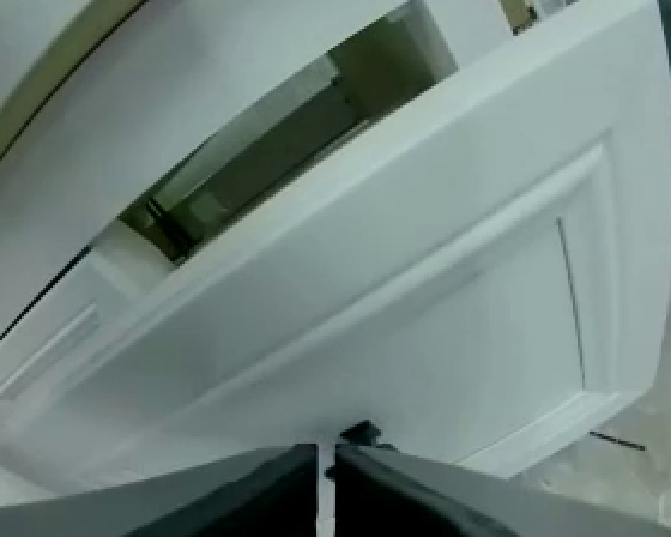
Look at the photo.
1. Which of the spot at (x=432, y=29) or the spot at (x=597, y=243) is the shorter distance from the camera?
The spot at (x=597, y=243), I think.
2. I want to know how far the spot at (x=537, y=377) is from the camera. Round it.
It's about 14 centimeters away.
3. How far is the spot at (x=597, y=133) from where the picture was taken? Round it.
Maybe 8 centimeters.
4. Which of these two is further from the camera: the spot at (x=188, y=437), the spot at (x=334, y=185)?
Looks like the spot at (x=188, y=437).
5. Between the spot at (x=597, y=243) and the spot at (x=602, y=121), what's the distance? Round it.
I get 4 centimeters.
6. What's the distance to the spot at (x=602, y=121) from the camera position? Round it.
Somewhere near 8 centimeters.
